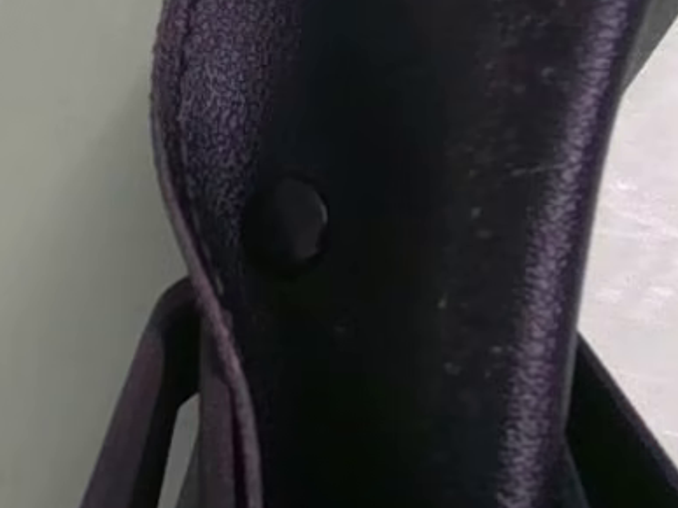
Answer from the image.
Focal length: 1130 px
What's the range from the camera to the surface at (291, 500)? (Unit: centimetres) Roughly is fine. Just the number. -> 9
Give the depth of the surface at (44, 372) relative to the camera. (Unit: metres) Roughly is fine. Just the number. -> 0.16
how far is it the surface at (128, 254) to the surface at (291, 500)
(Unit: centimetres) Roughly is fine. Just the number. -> 8
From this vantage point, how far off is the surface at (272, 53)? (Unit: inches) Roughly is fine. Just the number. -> 4
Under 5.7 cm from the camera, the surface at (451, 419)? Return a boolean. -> false
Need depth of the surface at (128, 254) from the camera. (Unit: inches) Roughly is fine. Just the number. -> 7
